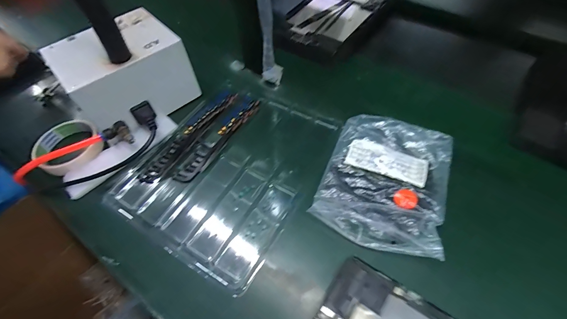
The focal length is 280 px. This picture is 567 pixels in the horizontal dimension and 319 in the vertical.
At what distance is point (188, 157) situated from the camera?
0.395 metres

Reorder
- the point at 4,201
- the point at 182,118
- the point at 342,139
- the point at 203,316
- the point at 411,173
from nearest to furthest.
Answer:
the point at 203,316
the point at 411,173
the point at 342,139
the point at 182,118
the point at 4,201

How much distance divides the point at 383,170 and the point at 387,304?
0.158m

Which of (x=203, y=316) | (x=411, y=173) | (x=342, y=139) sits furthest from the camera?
(x=342, y=139)

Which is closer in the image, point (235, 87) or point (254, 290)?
point (254, 290)

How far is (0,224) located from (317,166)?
60.3 cm

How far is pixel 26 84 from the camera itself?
49.7cm

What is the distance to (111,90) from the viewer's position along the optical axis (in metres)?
0.364

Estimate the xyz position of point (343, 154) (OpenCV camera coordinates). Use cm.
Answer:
(8.0, -0.6, 37.7)

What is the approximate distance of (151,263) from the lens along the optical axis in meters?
0.312

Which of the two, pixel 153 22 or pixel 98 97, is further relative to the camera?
pixel 153 22

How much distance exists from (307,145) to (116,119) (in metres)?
0.269

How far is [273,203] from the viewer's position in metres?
0.354

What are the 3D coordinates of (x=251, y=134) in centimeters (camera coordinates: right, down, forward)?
(-4.7, -3.7, 41.0)

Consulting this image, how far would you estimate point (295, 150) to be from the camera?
1.278ft

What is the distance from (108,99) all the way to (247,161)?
19.7 cm

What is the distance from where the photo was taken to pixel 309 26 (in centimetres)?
52.7

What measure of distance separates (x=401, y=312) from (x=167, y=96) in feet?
1.332

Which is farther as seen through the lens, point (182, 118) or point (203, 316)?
point (182, 118)

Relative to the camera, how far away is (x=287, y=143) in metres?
0.398

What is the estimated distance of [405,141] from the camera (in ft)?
1.197

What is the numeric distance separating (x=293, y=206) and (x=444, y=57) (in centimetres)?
40.3

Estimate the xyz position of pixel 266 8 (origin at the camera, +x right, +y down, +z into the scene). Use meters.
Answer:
(-0.023, -0.203, 0.377)
